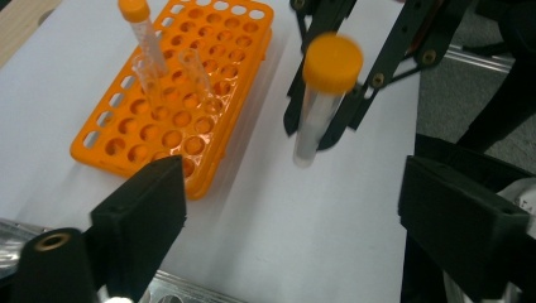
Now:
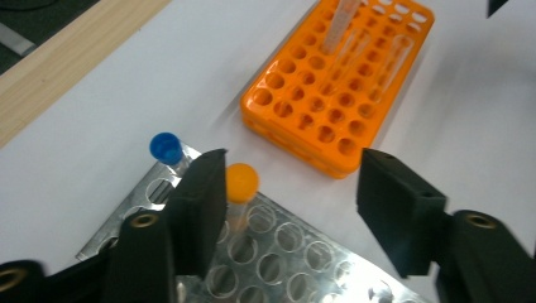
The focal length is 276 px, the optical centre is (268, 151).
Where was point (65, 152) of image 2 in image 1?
out of view
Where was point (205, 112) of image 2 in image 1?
[57, 165]
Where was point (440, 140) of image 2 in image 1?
hidden
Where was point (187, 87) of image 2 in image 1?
[36, 143]
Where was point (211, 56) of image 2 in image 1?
[60, 103]
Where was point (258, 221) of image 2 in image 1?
hidden
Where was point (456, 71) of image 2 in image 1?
hidden
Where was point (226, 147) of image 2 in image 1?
[83, 195]
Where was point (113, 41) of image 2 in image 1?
out of view
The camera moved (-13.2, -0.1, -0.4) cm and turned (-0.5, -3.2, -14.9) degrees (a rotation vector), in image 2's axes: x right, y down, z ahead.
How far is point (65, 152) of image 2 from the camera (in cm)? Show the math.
Same point in image 1: out of view, so can't triangulate
Depth by eye: about 27.3 cm
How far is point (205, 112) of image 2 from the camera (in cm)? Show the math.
Same point in image 1: (57, 165)
Lens distortion: small
Corrected for the turn = (57, 165) rotated by (0.5, 3.2, 14.9) degrees = (84, 111)
Parallax in x = 84 - 205 = -121 px
Pixels from centre = 84 - 268 = -184 px
Depth = (focal length * move right - pixels from centre * move ahead) / parallax = (276 * (-13.2) - (-184) * (-0.4)) / (-121) = (-3643.2 - 73.6) / (-121) = -3716.8 / (-121) = 30.7 cm
